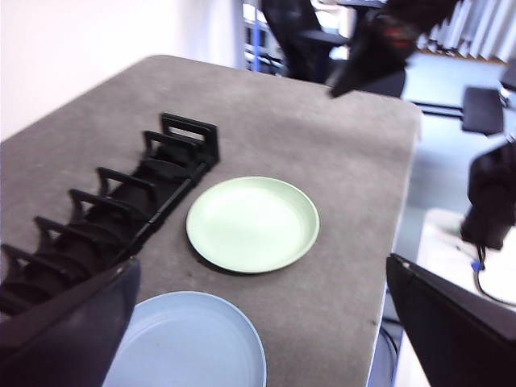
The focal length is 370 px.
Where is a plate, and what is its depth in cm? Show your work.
Pixel: (253, 223)
Opposite edges: (186, 224), (318, 224)
Size in pixels = 318 - 186 = 132 px
Actual size ~ 20.2 cm
Depth = focal length * actual size / size in pixels = 370 * 20.2 / 132 = 56.6 cm
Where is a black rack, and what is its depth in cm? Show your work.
Pixel: (106, 233)
Opposite edges: (85, 191), (136, 253)
Size in pixels = sqrt((136 - 85)**2 + (253 - 191)**2) = 80 px
Actual size ~ 11.1 cm
Depth = focal length * actual size / size in pixels = 370 * 11.1 / 80 = 51.3 cm
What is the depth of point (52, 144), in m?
0.736
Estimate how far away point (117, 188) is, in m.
0.600
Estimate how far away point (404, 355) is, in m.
0.436
